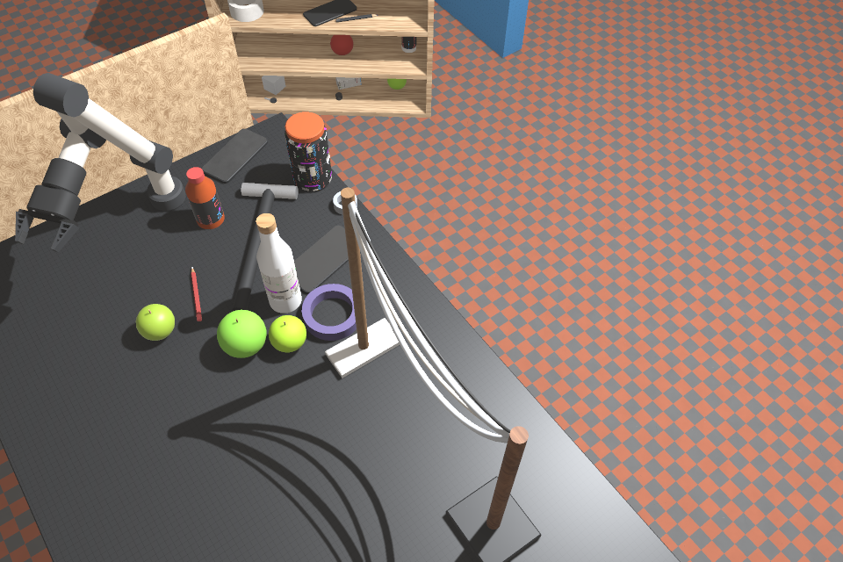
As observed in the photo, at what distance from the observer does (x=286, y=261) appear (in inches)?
49.90

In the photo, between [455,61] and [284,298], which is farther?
[455,61]

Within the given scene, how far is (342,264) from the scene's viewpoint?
143.2 cm

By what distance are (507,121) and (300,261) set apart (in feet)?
4.51

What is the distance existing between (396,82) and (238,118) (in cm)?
83.4

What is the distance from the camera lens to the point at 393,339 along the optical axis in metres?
1.33

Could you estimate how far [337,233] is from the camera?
1.47 metres

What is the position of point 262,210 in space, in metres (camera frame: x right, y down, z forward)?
(-0.312, -0.139, 1.482)

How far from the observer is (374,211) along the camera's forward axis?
236.1 cm

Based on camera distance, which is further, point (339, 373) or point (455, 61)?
point (455, 61)

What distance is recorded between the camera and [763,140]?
255.7 cm

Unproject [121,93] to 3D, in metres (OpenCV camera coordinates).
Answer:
(-0.663, -0.415, 1.664)

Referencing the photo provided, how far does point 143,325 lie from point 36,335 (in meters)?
0.21

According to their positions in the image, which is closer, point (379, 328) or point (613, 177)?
point (379, 328)

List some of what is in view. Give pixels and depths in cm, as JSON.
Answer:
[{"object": "pencil", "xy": [196, 295], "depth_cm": 138.6}, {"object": "phone", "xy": [234, 155], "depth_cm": 158.8}]

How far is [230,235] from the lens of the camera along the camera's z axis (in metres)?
1.48

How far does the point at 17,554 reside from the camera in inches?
69.22

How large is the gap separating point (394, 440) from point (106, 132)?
707 millimetres
